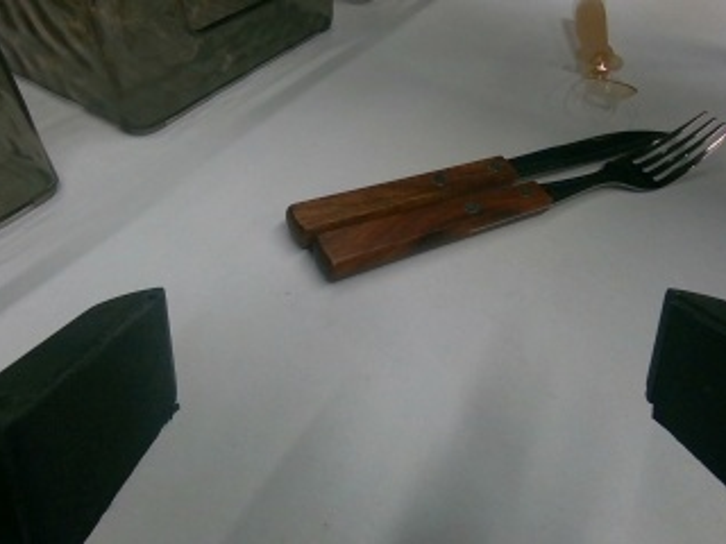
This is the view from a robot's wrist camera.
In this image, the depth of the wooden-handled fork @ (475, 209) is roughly 7.3 in.
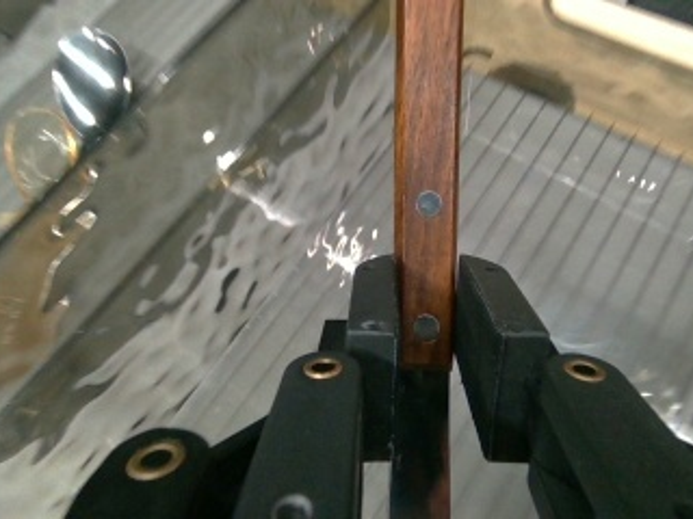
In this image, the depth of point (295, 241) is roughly 7.9 in.
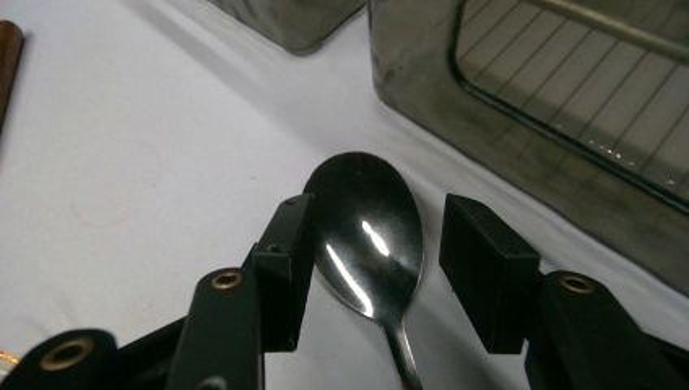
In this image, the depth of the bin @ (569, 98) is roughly 4.9 in.
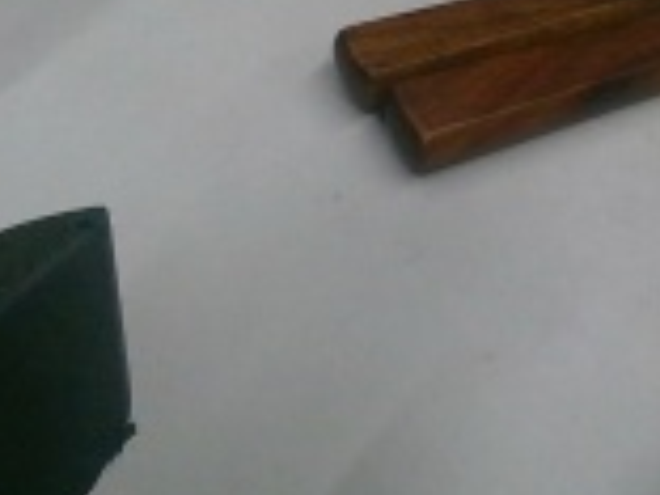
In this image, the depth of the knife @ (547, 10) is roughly 6.8 in.
